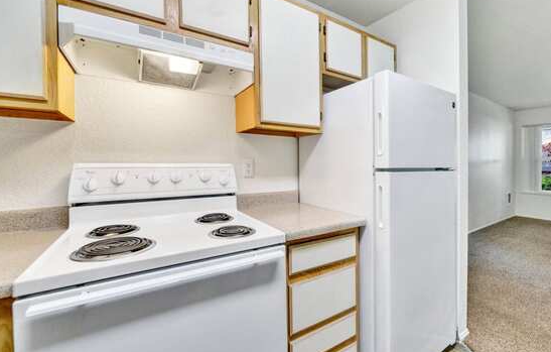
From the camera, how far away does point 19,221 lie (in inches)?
46.5

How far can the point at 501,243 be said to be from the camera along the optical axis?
11.4 ft

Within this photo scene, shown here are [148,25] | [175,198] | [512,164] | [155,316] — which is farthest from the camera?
[512,164]

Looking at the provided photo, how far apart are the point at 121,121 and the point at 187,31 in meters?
0.59

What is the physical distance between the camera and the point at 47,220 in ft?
4.02

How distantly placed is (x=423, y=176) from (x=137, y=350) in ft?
4.70

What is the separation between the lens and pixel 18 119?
1.20m

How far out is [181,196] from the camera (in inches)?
55.4

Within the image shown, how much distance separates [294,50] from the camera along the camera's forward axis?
4.74 feet

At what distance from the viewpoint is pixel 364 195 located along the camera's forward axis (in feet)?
4.27

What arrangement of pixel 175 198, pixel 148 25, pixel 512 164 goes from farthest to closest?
1. pixel 512 164
2. pixel 175 198
3. pixel 148 25

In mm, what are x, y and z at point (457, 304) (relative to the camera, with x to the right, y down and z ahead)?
(1209, 845, 1580)

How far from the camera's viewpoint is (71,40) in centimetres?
99

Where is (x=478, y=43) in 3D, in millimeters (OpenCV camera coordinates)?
(2129, -1373, 2509)

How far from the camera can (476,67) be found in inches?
122

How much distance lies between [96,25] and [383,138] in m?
1.25

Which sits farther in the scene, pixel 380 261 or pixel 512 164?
pixel 512 164

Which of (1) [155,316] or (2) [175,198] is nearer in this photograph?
(1) [155,316]

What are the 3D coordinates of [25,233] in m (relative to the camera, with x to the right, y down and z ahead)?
(-1.07, 0.25, 1.15)

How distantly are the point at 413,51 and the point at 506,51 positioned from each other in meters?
1.76

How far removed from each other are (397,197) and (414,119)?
42 cm

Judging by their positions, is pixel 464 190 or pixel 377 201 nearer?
pixel 377 201

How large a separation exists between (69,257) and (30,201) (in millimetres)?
647
